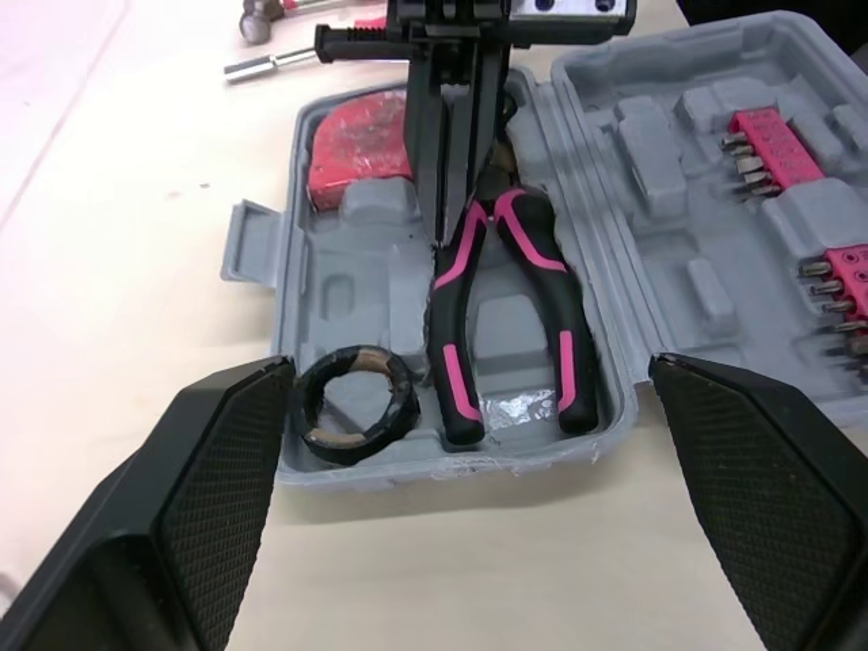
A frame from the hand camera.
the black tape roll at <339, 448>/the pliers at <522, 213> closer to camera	The black tape roll
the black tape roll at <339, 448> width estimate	4.2 centimeters
